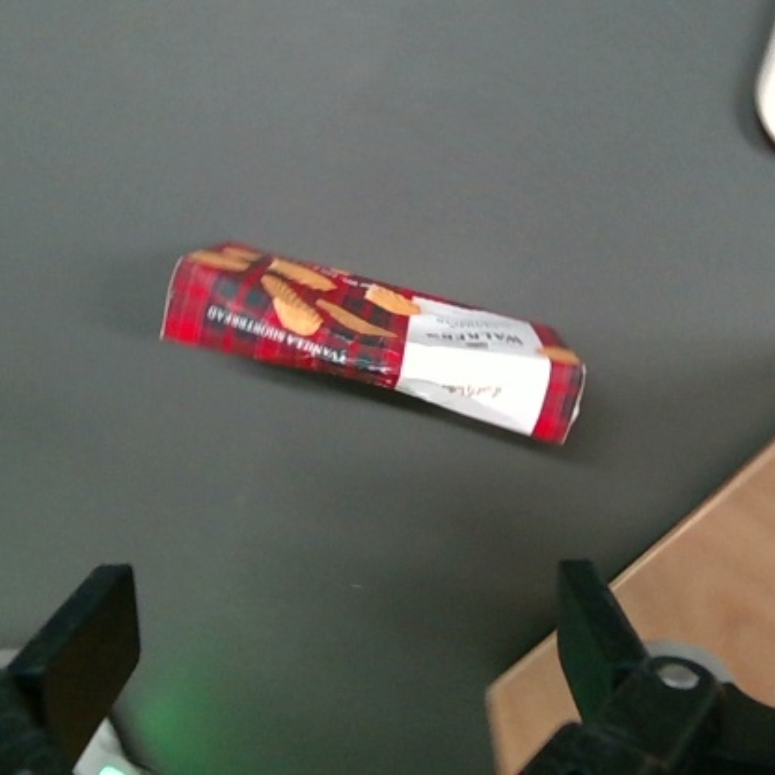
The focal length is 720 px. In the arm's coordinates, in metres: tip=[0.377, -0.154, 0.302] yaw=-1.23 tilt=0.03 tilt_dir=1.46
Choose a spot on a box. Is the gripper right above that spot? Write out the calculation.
Box: pixel (369, 339)
Going straight down, the gripper lands at: (376, 383)
Error right in the picture ≈ -0.003 m
Error up in the picture ≈ 0.020 m
Picture right, in the arm's axes = (cos(yaw), sin(yaw)) = (cos(-1.23), sin(-1.23)) = (0.334, -0.942)
Picture up, in the arm's axes = (-sin(yaw), cos(yaw)) = (0.942, 0.334)
Move = error right * picture right + error up * picture up = -0.003 * (0.334, -0.942) + 0.020 * (0.942, 0.334) = (0.018, 0.010) m
Target = tip + move = (0.377, -0.154) + (0.018, 0.010) = (0.395, -0.144) m
Length of the move = sqrt(0.018^2 + 0.010^2) = 0.021 m
Lined up (within 0.02 m)? 0.021 >= 0.02, so no
